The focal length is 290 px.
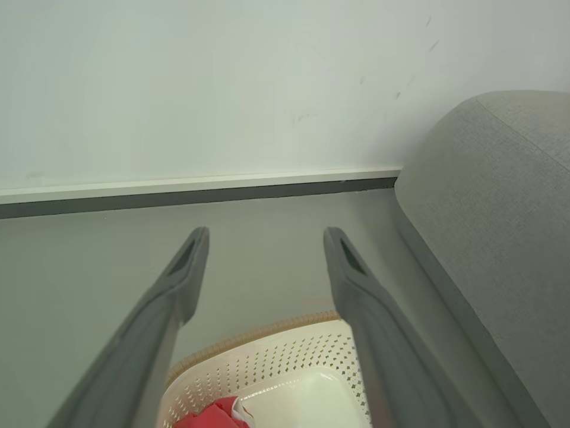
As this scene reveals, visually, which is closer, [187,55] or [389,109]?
[187,55]

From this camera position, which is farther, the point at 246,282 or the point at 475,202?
the point at 246,282

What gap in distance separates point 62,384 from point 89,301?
0.414 feet

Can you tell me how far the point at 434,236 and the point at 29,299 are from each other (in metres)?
0.682

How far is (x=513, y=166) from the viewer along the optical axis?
401 mm

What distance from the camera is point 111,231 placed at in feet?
1.774

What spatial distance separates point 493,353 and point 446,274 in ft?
0.430

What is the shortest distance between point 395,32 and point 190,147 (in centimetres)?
39.9

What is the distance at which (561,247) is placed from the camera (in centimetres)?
34.3

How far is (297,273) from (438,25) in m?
0.497

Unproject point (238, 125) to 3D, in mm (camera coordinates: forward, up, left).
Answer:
(527, 162, 85)

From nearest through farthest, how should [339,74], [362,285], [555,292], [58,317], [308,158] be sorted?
[362,285], [555,292], [58,317], [339,74], [308,158]

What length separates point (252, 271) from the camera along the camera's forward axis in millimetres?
544

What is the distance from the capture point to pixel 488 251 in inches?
16.45

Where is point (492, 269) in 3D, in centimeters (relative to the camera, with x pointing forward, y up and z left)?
(41.4, -7.8, -29.1)

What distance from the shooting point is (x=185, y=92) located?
0.458 m

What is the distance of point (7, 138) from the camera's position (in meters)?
0.416

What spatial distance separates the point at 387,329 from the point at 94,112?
518mm

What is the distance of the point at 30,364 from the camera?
36.2cm

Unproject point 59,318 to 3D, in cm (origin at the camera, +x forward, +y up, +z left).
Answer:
(41.4, -16.4, 35.4)

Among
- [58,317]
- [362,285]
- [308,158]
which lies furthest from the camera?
[308,158]

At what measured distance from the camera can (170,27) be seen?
390 millimetres

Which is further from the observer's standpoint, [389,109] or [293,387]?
[389,109]
